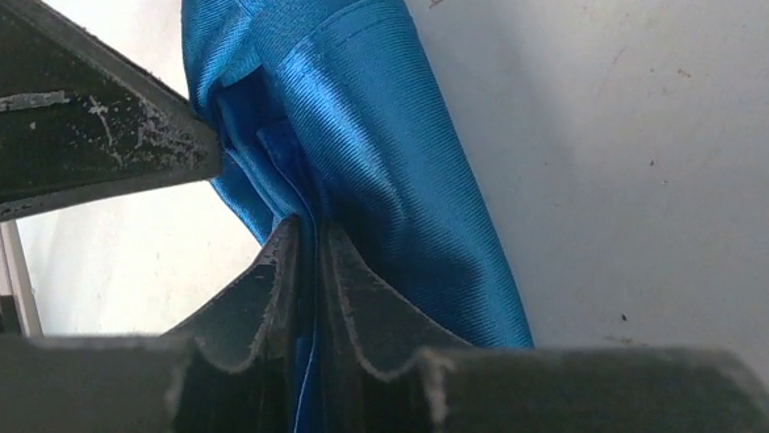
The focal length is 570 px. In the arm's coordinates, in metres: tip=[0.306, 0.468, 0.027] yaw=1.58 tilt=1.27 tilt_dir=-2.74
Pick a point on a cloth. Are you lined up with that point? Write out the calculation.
Cloth: at (316, 95)
Where the gripper would land, going straight down: (347, 234)
Gap right in the image ≈ 0.030 m (as if seen from straight overhead; perspective puts the point's pixel left of the landing spot)
Gap up in the image ≈ 0.025 m
Image right, in the arm's axes = (cos(yaw), sin(yaw)) = (cos(1.58), sin(1.58)) = (-0.009, 1.000)
Image up, in the arm's axes = (-sin(yaw), cos(yaw)) = (-1.000, -0.009)
Move = gap right × image right + gap up × image up = 0.030 × (-0.009, 1.000) + 0.025 × (-1.000, -0.009) = (-0.025, 0.030) m
New position = tip + move = (0.306, 0.468) + (-0.025, 0.030) = (0.281, 0.498) m
Length of the move = √((-0.025)² + 0.030²) = 0.039 m
Lined up (within 0.02 m)? 0.039 ≥ 0.02, so no
